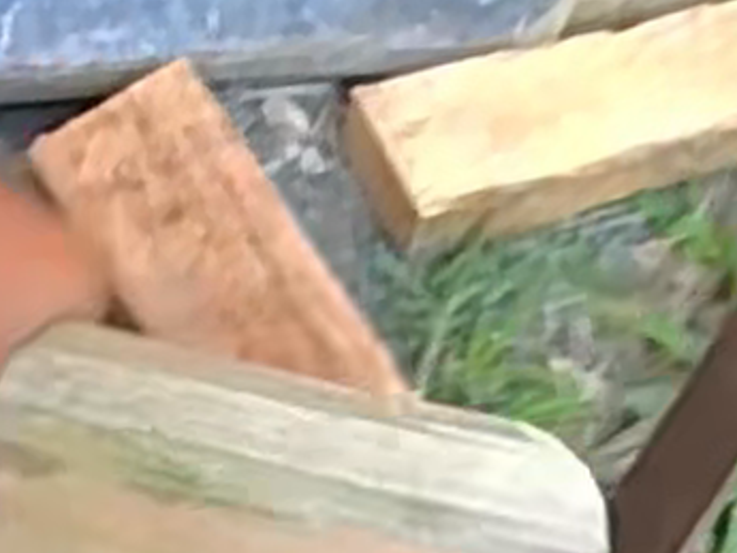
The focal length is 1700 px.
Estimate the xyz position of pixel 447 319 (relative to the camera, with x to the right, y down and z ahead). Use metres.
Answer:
(0.023, 0.012, 0.499)

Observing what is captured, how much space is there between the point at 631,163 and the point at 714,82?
0.035 meters

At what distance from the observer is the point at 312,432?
0.385 m

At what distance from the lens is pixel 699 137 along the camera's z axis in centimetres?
49.9

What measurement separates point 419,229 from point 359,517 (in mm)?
130

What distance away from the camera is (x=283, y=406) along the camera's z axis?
386 millimetres

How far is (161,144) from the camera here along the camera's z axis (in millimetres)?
468

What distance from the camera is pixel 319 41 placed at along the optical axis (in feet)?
1.642

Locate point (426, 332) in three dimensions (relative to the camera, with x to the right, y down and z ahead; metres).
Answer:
(0.017, 0.016, 0.500)

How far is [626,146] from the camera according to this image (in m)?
0.494

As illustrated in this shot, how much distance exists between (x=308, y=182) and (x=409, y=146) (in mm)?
49

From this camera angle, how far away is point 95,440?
387 millimetres

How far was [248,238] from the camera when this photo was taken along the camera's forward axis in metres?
0.461

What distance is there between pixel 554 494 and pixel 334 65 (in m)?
0.172

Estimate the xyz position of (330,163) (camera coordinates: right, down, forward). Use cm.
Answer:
(-1.2, -3.5, 52.2)

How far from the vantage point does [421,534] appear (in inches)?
15.13

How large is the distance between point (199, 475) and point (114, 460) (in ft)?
0.066
